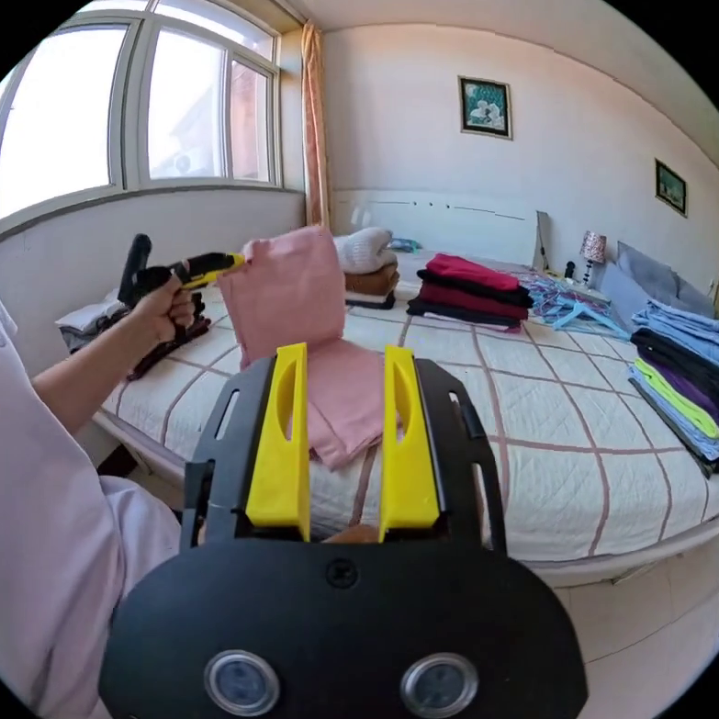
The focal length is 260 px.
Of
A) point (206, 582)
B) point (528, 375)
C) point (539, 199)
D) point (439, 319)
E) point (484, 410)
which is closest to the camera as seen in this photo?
point (206, 582)

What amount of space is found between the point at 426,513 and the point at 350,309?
0.80 metres

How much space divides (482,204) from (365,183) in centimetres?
114.0

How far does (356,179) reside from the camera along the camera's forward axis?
223.4 centimetres

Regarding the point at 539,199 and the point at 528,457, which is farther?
the point at 539,199

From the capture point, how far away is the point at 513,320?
0.69 meters

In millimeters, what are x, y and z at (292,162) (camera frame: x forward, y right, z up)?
(2025, -609, 1888)

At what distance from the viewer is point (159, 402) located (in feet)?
1.45

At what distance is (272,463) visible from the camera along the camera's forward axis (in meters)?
0.07

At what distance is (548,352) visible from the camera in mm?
634

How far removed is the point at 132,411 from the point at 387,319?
727 mm

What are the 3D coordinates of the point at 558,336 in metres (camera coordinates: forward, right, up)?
(0.744, 0.691, 0.093)

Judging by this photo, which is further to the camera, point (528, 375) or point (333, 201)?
point (333, 201)

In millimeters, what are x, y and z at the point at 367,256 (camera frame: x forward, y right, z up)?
(764, 27, 317)

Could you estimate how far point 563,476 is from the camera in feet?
0.98

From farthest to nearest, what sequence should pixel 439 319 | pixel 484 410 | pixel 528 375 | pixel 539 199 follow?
pixel 539 199 → pixel 439 319 → pixel 528 375 → pixel 484 410

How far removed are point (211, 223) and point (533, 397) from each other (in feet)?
5.50

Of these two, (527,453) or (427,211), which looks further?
(427,211)

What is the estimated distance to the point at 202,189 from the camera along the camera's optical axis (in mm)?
1110

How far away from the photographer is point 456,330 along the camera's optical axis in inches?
28.23

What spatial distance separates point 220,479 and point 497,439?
0.41 m

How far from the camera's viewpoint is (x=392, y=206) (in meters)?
2.29

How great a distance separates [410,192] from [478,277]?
2.02m
